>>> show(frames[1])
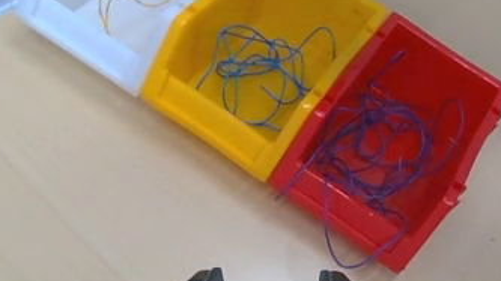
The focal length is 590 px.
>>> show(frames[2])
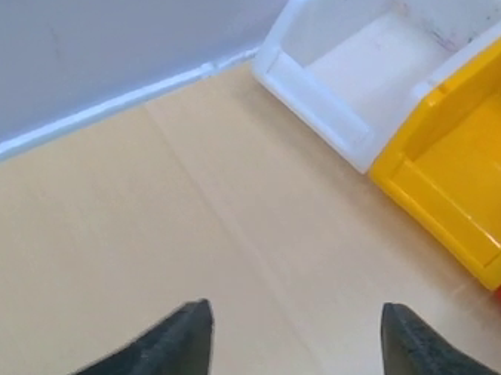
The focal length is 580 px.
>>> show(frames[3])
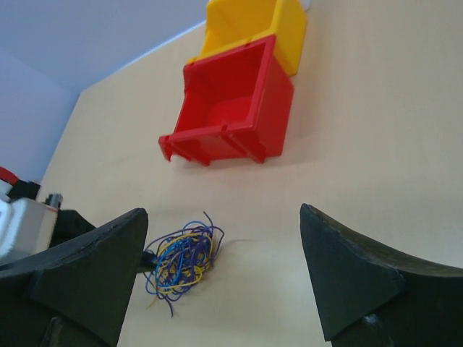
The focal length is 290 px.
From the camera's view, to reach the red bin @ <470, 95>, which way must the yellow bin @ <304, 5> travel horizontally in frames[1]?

Right

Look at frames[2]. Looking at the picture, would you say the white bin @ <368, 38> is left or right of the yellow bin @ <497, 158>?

Left

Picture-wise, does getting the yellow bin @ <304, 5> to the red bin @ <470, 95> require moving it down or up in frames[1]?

Down

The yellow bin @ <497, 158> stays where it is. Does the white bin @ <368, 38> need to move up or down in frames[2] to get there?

Down

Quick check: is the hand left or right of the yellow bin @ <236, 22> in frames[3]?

Left

